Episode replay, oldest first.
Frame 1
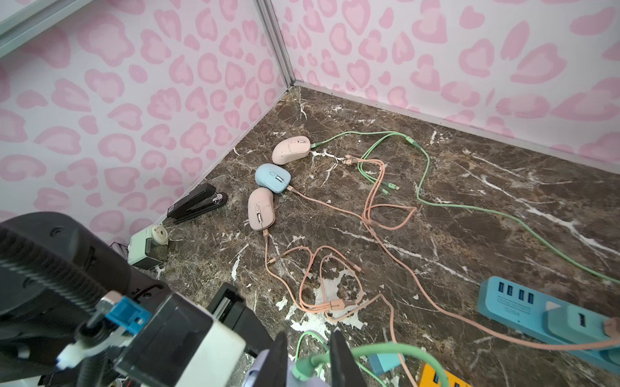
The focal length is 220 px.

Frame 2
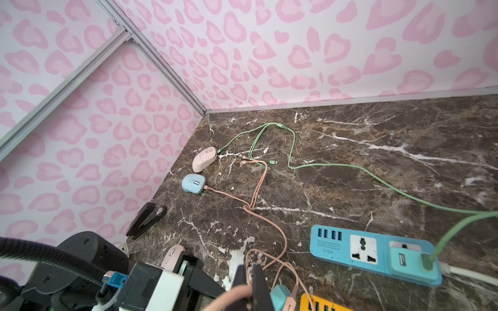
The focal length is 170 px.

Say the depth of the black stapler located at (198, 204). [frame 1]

Its depth is about 0.583 m.

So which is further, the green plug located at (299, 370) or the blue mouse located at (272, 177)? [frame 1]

The blue mouse is deeper.

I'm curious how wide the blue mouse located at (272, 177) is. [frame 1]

My estimate is 0.058 m.

